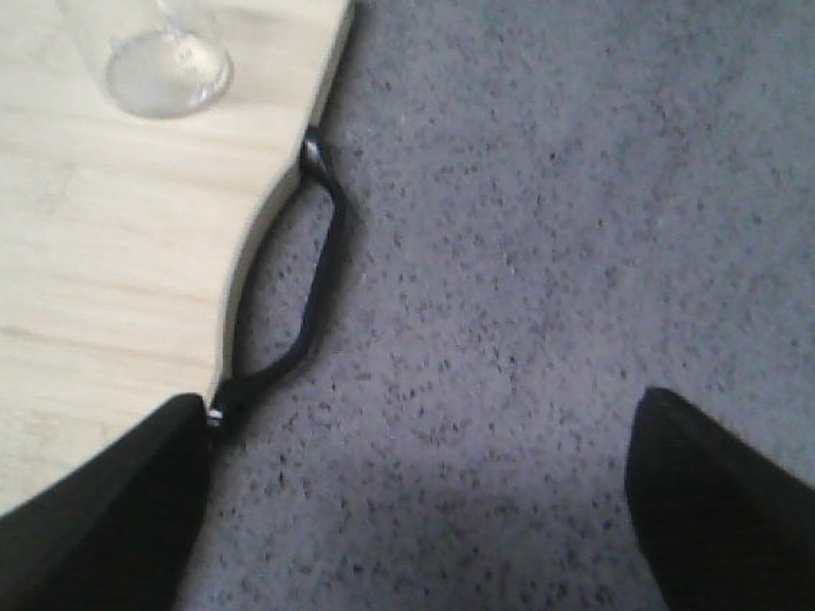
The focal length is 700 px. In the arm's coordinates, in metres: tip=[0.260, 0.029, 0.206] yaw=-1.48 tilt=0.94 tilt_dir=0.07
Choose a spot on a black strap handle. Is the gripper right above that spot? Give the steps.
Black strap handle: at (239, 391)
Spot straight below the gripper: (426, 546)
Offset right in the picture ≈ -0.052 m
Offset up in the picture ≈ 0.039 m
Picture right, in the arm's axes = (cos(yaw), sin(yaw)) = (cos(-1.48), sin(-1.48)) = (0.091, -0.996)
Picture up, in the arm's axes = (-sin(yaw), cos(yaw)) = (0.996, 0.091)
Move = offset right × picture right + offset up × picture up = -0.052 × (0.091, -0.996) + 0.039 × (0.996, 0.091) = (0.034, 0.055) m
New position = tip + move = (0.260, 0.029) + (0.034, 0.055) = (0.294, 0.084) m
Length of the move = √(0.034² + 0.055²) = 0.065 m
Lined up (within 0.02 m)? 0.065 ≥ 0.02, so no
